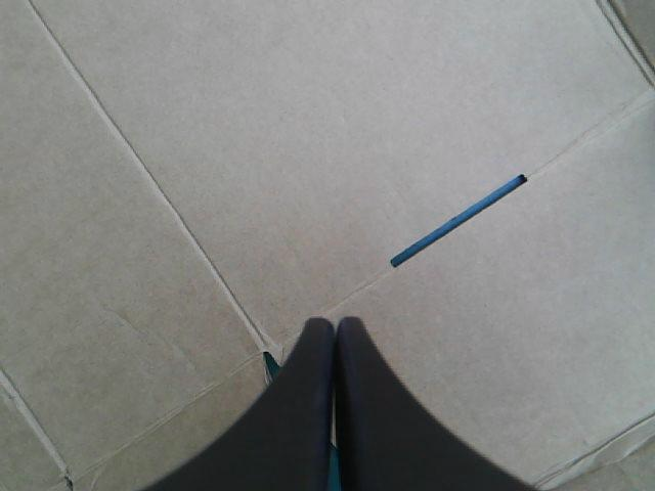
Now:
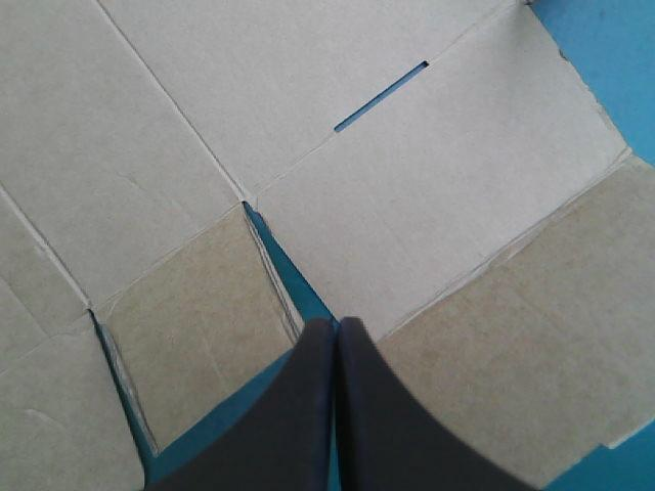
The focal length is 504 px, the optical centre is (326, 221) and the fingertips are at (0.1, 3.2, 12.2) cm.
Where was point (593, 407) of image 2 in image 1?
out of view
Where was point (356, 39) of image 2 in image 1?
[426, 141]
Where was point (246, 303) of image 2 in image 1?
out of view
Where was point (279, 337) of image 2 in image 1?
out of view
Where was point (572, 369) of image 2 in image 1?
out of view
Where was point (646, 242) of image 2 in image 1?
out of view
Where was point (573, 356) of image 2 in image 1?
out of view
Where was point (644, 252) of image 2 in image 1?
out of view
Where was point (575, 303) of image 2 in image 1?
out of view
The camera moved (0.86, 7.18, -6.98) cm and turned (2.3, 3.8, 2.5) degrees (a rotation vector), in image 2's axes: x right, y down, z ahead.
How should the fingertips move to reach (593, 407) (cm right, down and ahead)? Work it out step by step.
In image 1: out of view, so can't triangulate
Estimated depth ~ 24.4 cm
Right of the camera ~ 12.7 cm
Down from the camera ~ 8.9 cm
From the fingertips = (right, down, depth) - fingertips = (12.7, 8.9, 24.4) - (0.1, 3.2, 12.2) = (12.6, 5.7, 12.2) cm
Between the fingers? no
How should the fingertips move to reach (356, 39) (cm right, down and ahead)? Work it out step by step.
In image 1: (426, 141)
Lens distortion: small
Corrected for the turn = (426, 141) rotated by (-2.3, -3.8, -2.5) degrees = (388, 159)
Shift in y = 159 - 39 = 120 px
Pixels from centre = 159 - 221 = -62 px
Depth = (focal length * move down - pixels from centre * move ahead) / shift = (504 * 7.18 - (-62) * (-6.98)) / 120 = (3618.72 - 432.76) / 120 = 3185.96 / 120 = 26.5 cm
Right of the camera = (x - centre x) * depth / focal length = (356 - 326) * 26.5 / 504 = 1.6 cm
Down from the camera = (y - centre y) * depth / focal length = (39 - 221) * 26.5 / 504 = -9.6 cm
From the fingertips = (right, down, depth) - fingertips = (1.6, -9.6, 26.5) - (0.1, 3.2, 12.2) = (1.5, -12.8, 14.3) cm
Between the fingers? no
